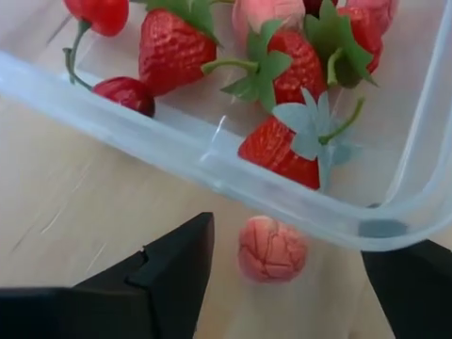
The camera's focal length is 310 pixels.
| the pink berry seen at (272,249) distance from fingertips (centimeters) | 1 |
